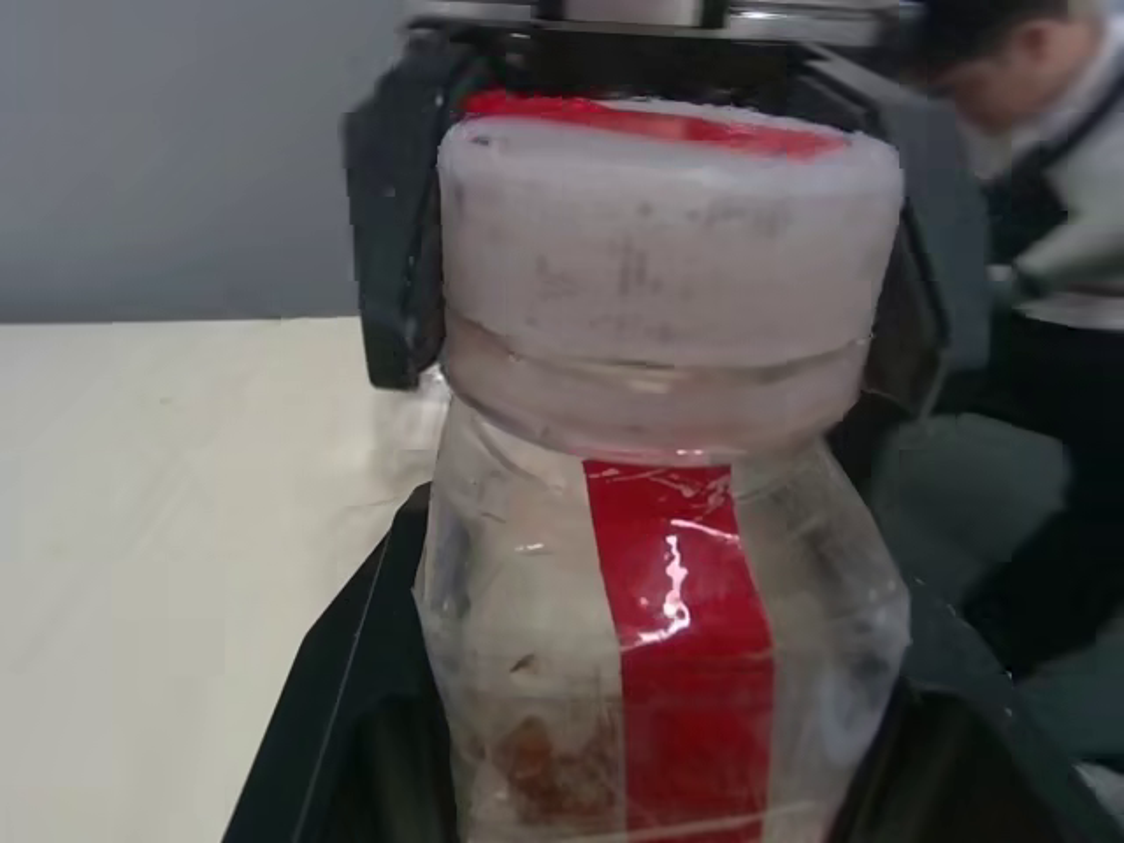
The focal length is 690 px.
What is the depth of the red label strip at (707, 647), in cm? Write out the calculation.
Actual span ≈ 1.2 cm
Edges: (622, 658), (770, 640)
Span in the image = √((770 − 622)² + (658 − 640)²) = 149 px
Distance = focal length × actual span ÷ span in the image = 690 × 1.2 ÷ 149 = 5.6 cm
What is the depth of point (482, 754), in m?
0.061
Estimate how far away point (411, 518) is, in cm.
7.5
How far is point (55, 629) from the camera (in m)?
0.326
